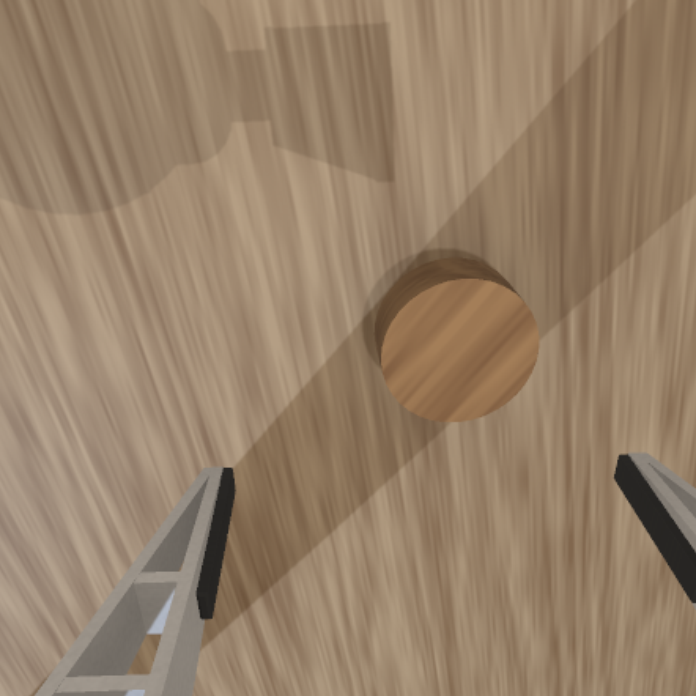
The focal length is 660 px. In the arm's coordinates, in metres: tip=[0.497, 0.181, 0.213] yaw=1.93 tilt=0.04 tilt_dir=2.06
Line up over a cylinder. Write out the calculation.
Cylinder: pixel (455, 340)
Spot straight below the gripper: (359, 247)
Offset right in the picture ≈ 0.031 m
Offset up in the picture ≈ -0.028 m
Picture right, in the arm's axes = (cos(yaw), sin(yaw)) = (cos(1.93), sin(1.93)) = (-0.352, 0.936)
Picture up, in the arm's axes = (-sin(yaw), cos(yaw)) = (-0.936, -0.352)
Move = offset right * picture right + offset up * picture up = 0.031 * (-0.352, 0.936) + (-0.028) * (-0.936, -0.352) = (0.015, 0.039) m
Goal = tip + move = (0.497, 0.181) + (0.015, 0.039) = (0.512, 0.220) m
Distance to move = sqrt(0.015^2 + 0.039^2) = 0.042 m
Lined up before the move (within 0.02 m)? 0.042 >= 0.02, so no
